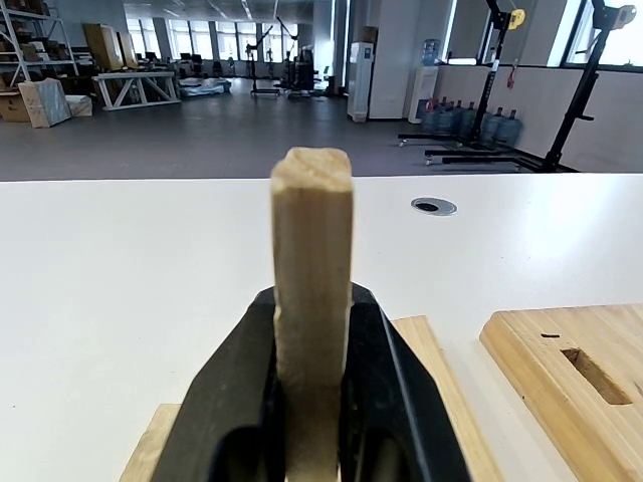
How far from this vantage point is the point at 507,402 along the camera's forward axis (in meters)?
0.17

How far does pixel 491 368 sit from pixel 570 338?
0.04m

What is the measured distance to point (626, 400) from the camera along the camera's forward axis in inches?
5.67

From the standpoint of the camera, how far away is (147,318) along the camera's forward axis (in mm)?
221

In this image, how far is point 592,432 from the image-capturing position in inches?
5.20

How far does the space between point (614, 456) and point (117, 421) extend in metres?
0.23

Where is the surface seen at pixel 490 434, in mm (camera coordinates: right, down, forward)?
(87, 88, 157)

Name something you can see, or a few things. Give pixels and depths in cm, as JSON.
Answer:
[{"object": "short crossbar", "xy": [312, 302], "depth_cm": 5.9}]

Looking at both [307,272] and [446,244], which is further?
[446,244]

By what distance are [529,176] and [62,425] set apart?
64.4 centimetres

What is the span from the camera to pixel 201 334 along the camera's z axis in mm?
209

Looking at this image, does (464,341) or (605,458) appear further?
(464,341)

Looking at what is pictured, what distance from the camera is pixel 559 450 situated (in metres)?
0.15

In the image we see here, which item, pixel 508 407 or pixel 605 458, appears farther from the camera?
pixel 508 407

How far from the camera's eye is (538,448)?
0.494 feet

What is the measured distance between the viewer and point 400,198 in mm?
416

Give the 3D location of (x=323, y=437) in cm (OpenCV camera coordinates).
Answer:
(0.0, 3.7, 6.5)

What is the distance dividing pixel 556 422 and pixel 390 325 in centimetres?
14.3
